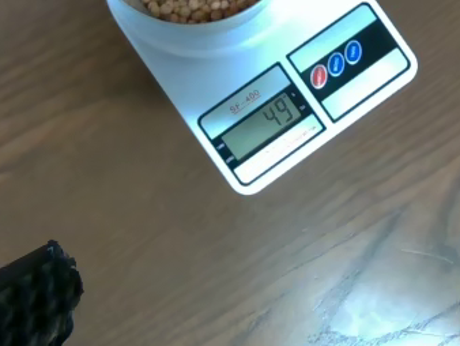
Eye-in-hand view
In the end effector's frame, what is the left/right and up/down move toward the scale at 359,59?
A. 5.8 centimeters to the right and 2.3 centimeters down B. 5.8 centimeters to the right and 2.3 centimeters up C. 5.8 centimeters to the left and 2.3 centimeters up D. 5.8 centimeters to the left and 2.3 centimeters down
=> A. 5.8 centimeters to the right and 2.3 centimeters down
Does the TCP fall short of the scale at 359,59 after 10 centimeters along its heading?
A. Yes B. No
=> A. Yes
